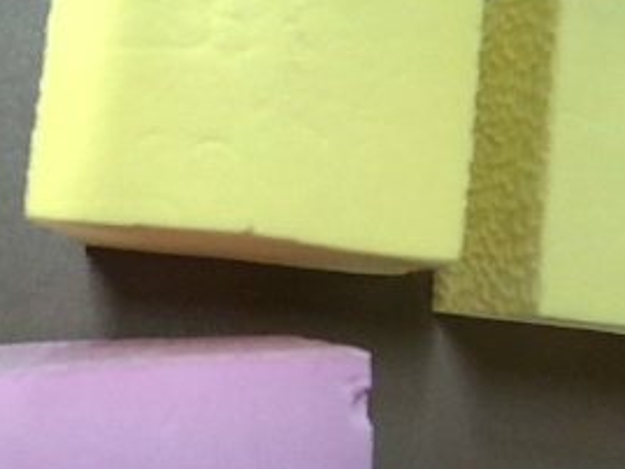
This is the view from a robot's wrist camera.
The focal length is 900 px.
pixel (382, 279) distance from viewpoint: 18.8 cm
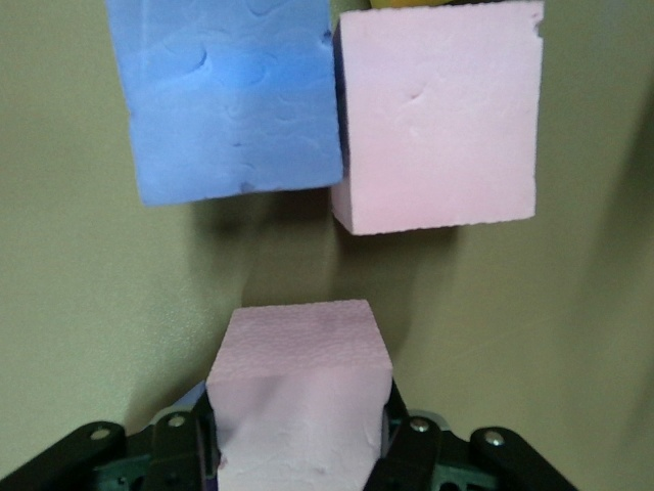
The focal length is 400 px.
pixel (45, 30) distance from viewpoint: 15.3 cm
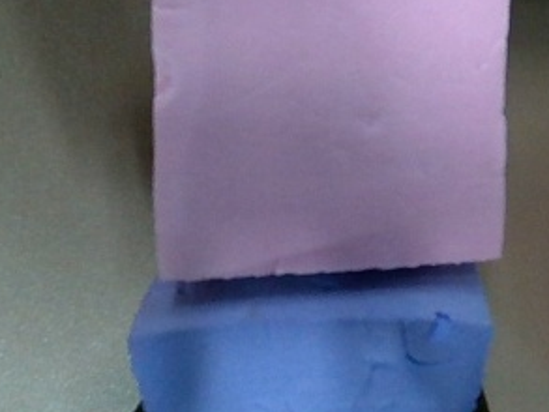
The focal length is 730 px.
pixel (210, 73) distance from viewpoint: 11.4 cm
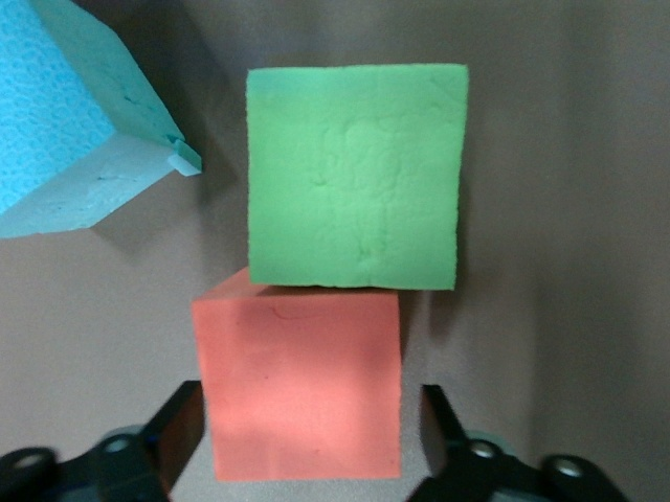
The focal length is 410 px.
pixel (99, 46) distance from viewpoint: 13.5 cm
